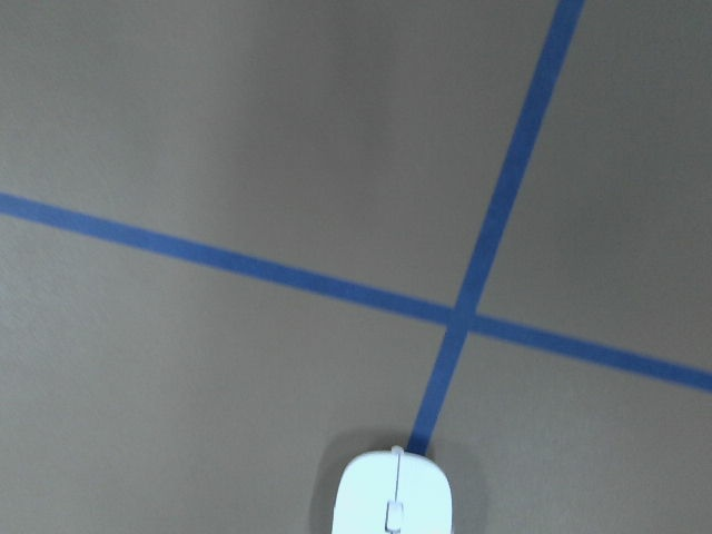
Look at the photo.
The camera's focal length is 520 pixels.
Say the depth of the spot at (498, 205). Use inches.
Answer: Roughly 8.9 in.
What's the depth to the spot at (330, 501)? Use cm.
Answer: Looks like 27.0 cm.
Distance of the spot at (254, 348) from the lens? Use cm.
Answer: Somewhere near 25.1 cm.
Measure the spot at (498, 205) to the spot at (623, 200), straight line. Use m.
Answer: About 0.053 m, straight-line.
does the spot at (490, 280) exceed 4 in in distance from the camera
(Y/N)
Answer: Y
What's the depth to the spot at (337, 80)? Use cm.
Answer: The camera is 21.7 cm from the spot at (337, 80).
